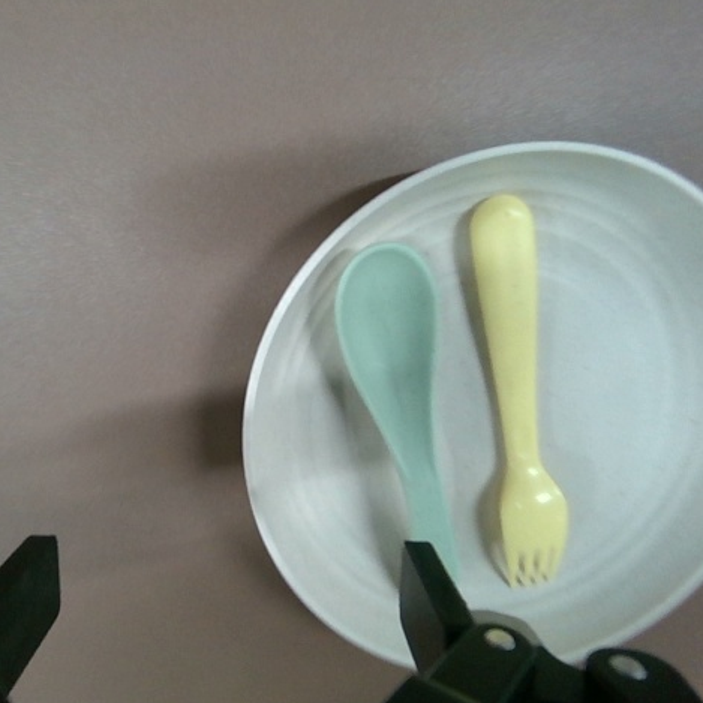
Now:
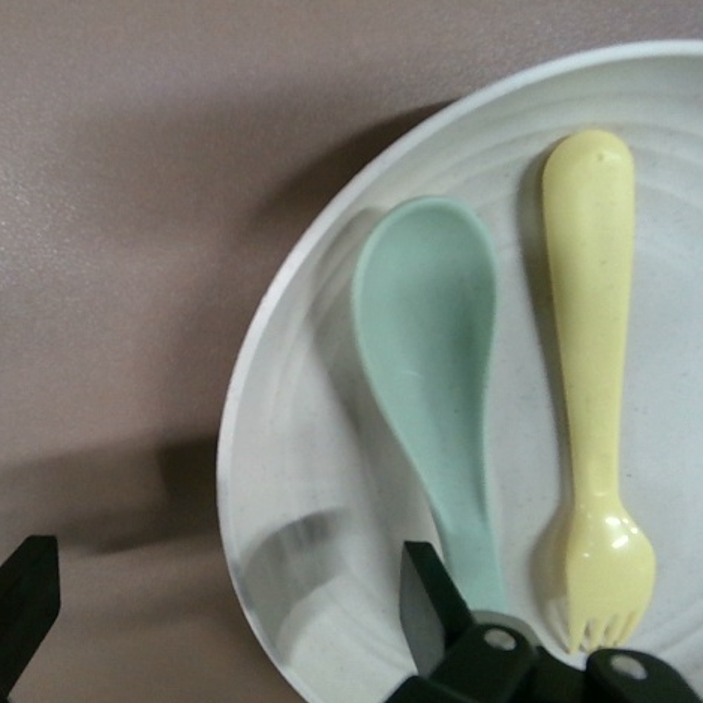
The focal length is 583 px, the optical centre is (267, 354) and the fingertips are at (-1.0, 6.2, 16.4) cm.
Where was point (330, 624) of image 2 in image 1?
[322, 552]
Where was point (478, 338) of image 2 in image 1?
[426, 341]
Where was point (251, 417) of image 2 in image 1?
[266, 396]
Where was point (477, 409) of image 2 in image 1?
[427, 391]
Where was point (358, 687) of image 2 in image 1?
[344, 601]
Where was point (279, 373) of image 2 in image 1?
[286, 364]
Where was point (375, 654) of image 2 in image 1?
[356, 578]
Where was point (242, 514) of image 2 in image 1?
[260, 470]
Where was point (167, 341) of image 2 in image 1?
[206, 341]
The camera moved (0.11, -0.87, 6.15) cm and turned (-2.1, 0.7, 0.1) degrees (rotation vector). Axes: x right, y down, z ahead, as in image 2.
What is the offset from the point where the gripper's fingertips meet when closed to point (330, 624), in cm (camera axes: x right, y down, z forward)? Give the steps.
In image 1: (322, 552)
Lens distortion: small
With the camera's turn undone = (322, 552) rotated by (2.1, -0.7, -0.1) degrees = (315, 528)
Shift in y = 528 - 624 = -96 px
Pixels from centre = 528 - 354 = 174 px
Depth = (focal length · move down - pixels from centre · move ahead) / shift = (583 · (-0.87) - 174 · 6.15) / (-96) = (-507.21 - 1070.1) / (-96) = -1577.31 / (-96) = 16.4 cm
Right of the camera = (x - centre x) · depth / focal length = (330 - 267) · 16.4 / 583 = 1.8 cm
Down from the camera = (y - centre y) · depth / focal length = (624 - 354) · 16.4 / 583 = 7.6 cm
From the fingertips = (right, down, depth) - fingertips = (1.8, 7.6, 16.4) - (-1.0, 6.2, 16.4) = (2.8, 1.4, 0.0) cm
Would the fingertips close on that exact spot? maybe
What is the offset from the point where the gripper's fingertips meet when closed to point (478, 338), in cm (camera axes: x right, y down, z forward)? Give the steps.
In image 1: (426, 341)
Lens distortion: small
With the camera's turn undone = (426, 341) rotated by (2.1, -0.7, -0.1) degrees = (419, 319)
Shift in x = 419 - 478 = -59 px
Pixels from centre = 419 - 267 = 152 px
Depth = (focal length · move right - pixels from centre · move ahead) / shift = (583 · 0.11 - 152 · 6.15) / (-59) = (64.13 - 934.8) / (-59) = -870.67 / (-59) = 14.8 cm
Right of the camera = (x - centre x) · depth / focal length = (478 - 267) · 14.8 / 583 = 5.4 cm
Down from the camera = (y - centre y) · depth / focal length = (338 - 354) · 14.8 / 583 = -0.4 cm
From the fingertips = (right, down, depth) - fingertips = (5.4, -0.4, 14.8) - (-1.0, 6.2, 16.4) = (6.4, -6.6, -1.6) cm
Would the fingertips close on that exact spot? no
